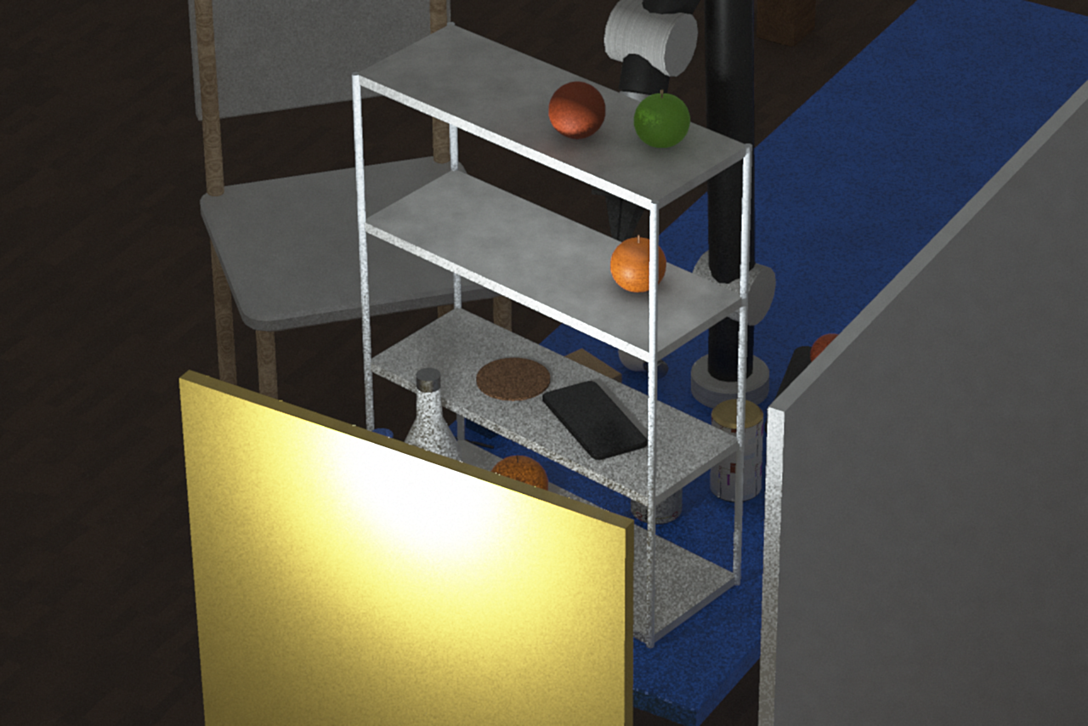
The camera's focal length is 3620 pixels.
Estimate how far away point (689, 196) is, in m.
6.767
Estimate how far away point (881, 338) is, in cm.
419.3
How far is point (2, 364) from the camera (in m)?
6.304
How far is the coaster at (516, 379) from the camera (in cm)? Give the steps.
Real size ≈ 9.2 cm
Opposite edges: (476, 379), (550, 379)
Size in the image = 550 - 476 = 74 px
Distance from the camera = focal length · real size / size in the image = 3620 · 9.2 / 74 = 450.1 cm
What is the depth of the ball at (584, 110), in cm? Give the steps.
Real size ≈ 6.6 cm
Opposite edges: (548, 110), (605, 110)
Size in the image = 605 - 548 = 57 px
Distance from the camera = focal length · real size / size in the image = 3620 · 6.6 / 57 = 419.2 cm
